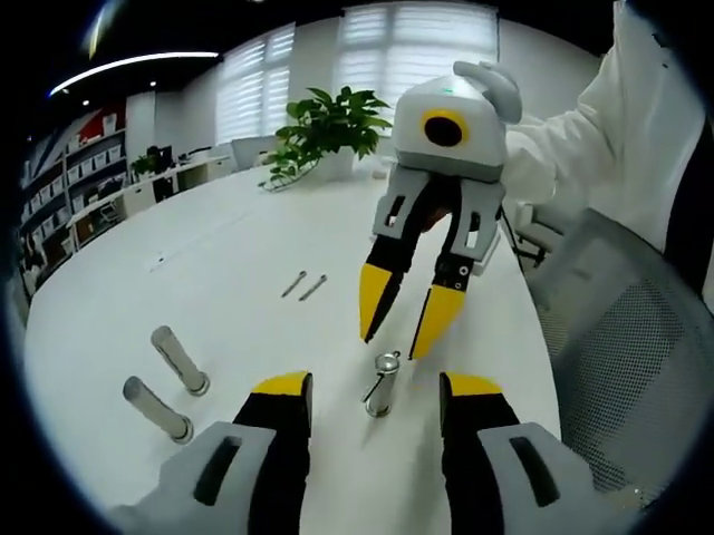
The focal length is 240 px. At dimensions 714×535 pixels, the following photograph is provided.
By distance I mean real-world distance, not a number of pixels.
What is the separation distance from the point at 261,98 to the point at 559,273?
11.910ft

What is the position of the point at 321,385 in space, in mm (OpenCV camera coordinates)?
(-40, 90, 170)

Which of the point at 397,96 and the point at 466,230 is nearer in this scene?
the point at 466,230

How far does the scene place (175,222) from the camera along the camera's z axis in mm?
443

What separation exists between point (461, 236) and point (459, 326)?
130 millimetres

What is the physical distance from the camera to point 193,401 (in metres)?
0.13

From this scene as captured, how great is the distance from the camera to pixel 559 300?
25.6 cm

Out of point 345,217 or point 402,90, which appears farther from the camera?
point 402,90

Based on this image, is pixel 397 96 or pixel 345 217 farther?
pixel 397 96

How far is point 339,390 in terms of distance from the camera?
16.8cm

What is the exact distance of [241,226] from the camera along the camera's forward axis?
1.371 feet

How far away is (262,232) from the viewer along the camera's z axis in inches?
15.71

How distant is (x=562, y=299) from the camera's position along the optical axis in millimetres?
251

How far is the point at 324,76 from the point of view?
1.98 metres

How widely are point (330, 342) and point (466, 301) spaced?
0.17 meters

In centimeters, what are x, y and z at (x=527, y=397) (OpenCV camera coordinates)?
(14.1, 11.4, 15.8)
